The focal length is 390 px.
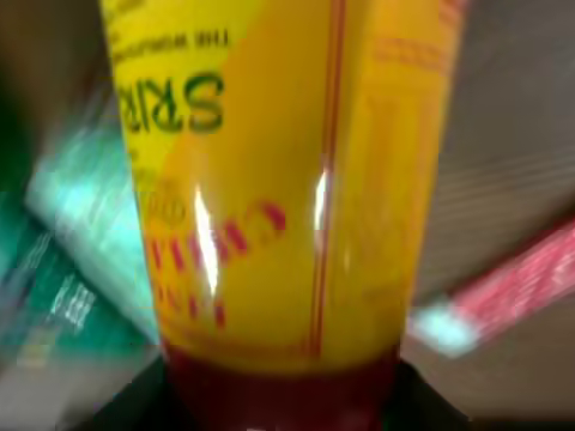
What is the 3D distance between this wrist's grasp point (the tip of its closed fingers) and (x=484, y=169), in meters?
0.101

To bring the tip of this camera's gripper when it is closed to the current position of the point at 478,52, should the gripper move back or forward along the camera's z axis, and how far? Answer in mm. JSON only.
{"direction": "forward", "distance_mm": 21}

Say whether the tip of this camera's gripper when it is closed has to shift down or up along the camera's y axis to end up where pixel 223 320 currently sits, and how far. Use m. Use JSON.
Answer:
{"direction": "up", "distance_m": 0.019}

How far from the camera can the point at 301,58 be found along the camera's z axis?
0.047 m

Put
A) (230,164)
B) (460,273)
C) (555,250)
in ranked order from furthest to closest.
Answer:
(460,273)
(555,250)
(230,164)

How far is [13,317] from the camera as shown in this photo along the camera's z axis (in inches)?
10.30

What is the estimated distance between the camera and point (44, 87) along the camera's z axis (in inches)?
5.94

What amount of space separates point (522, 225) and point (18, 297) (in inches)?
11.02

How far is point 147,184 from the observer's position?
0.193 ft

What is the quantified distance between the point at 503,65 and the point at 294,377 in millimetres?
111

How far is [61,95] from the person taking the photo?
15.2 cm

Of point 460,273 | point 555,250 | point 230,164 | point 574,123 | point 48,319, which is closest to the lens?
point 230,164

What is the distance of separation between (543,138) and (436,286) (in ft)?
0.282

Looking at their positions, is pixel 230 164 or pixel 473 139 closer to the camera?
pixel 230 164

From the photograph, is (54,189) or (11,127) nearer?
(11,127)

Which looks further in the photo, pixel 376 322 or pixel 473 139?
pixel 473 139

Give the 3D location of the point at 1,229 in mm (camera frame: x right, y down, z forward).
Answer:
(-150, 7, 199)

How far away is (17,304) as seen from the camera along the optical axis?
0.808 ft

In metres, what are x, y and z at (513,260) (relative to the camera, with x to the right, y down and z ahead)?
(0.096, 0.019, 0.166)

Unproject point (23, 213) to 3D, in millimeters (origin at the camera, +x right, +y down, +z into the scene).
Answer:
(-140, -1, 202)

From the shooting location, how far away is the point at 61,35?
0.441 feet

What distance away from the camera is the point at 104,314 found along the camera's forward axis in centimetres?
24.9

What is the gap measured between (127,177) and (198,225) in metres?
0.134

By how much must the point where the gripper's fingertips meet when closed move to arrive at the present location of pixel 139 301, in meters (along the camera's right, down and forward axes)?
(-0.091, 0.019, 0.148)

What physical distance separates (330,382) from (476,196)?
11.7cm

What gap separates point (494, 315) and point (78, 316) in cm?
23.9

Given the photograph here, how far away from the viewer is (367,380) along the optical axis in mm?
64
